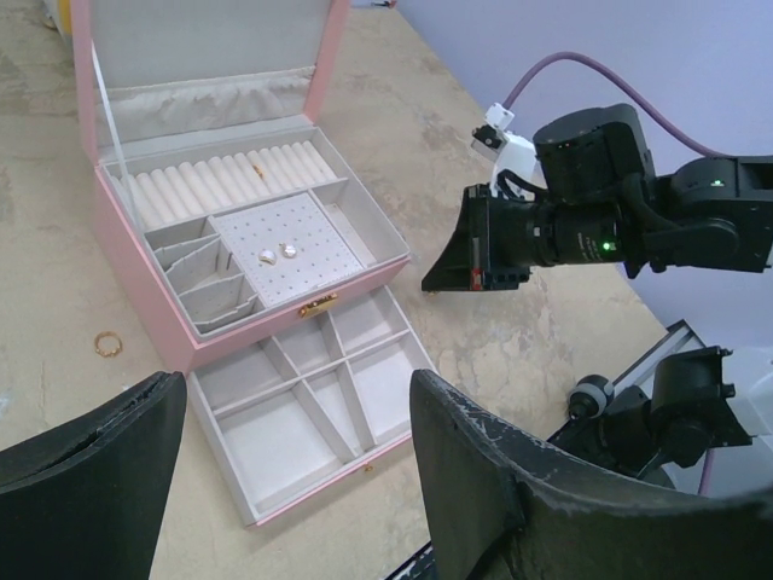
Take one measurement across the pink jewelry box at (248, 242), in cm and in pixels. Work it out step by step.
Physical size ≈ 24.6 cm
Endpoints: (117, 274), (382, 210)
Size in pixels = √((382 - 117)² + (274 - 210)²) = 273 px
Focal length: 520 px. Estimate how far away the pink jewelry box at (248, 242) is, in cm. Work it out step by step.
Depth = focal length × physical size / size in pixels = 520 × 24.6 / 273 = 46.9 cm
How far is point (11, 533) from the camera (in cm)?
6.4
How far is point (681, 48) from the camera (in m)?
0.646
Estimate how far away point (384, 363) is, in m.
0.502
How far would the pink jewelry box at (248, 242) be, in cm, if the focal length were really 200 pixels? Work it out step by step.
Depth = focal length × physical size / size in pixels = 200 × 24.6 / 273 = 18.0 cm
